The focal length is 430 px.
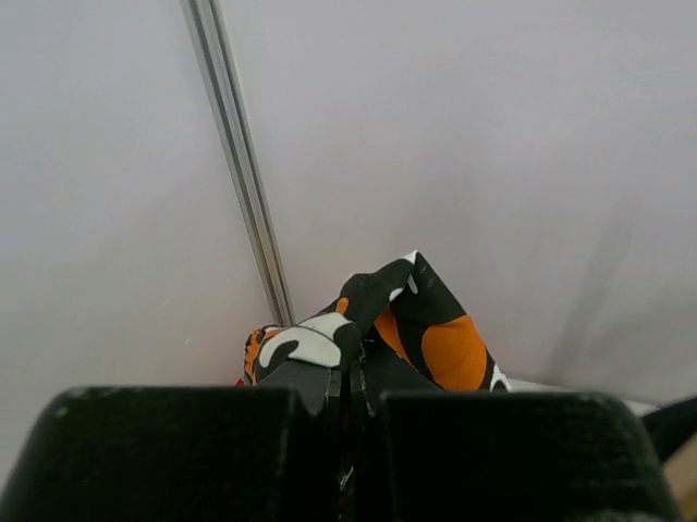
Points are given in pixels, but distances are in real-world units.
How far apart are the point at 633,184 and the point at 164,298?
0.557 metres

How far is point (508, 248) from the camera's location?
58.4cm

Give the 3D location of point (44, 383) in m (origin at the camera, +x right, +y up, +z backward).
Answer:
(-0.262, -0.107, -0.360)

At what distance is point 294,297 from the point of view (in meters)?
0.797

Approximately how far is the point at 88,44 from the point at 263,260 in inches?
15.86

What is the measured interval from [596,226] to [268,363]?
541mm

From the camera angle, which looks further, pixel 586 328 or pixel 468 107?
pixel 586 328

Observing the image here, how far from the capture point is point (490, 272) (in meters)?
0.622

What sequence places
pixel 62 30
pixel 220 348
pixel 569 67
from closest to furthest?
pixel 62 30 → pixel 569 67 → pixel 220 348

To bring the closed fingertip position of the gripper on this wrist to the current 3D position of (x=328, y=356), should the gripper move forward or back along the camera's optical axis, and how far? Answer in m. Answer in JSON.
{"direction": "back", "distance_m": 0.055}

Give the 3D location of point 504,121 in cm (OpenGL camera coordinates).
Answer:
(17.3, 15.4, -46.9)

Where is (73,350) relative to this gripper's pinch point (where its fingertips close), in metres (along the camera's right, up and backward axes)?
(-0.251, -0.067, -0.235)

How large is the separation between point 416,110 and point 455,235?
18.8cm

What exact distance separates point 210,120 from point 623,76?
46.3 centimetres

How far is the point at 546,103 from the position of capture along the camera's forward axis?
44.5 centimetres

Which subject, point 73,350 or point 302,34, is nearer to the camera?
point 73,350

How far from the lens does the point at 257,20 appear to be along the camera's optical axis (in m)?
0.473

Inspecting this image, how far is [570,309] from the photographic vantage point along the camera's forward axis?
0.625 meters

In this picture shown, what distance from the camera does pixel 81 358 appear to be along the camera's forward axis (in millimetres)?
394

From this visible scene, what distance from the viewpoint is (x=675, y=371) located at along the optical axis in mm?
646

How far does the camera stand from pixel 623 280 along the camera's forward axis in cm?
56.3

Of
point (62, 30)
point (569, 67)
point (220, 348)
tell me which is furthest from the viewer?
point (220, 348)

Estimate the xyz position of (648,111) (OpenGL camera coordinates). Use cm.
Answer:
(30.2, 14.9, -42.2)

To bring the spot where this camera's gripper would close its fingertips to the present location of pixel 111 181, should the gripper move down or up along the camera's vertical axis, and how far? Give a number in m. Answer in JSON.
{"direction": "up", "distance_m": 0.093}

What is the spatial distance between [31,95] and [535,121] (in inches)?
18.48

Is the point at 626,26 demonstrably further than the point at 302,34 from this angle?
No

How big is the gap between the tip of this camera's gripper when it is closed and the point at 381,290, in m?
0.025
